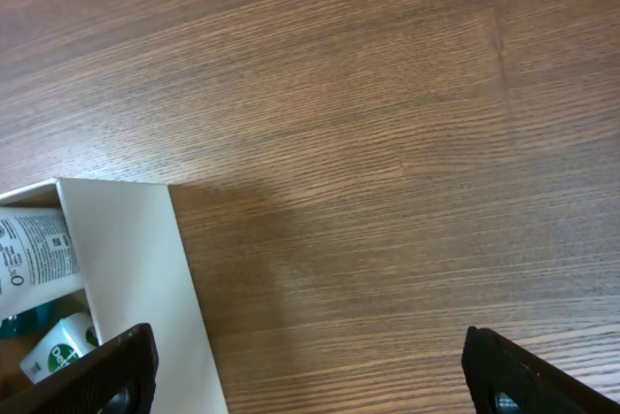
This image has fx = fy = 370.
* **camera depth of the white tube:** 176 millimeters
* **side offset the white tube:** 145 millimeters to the left
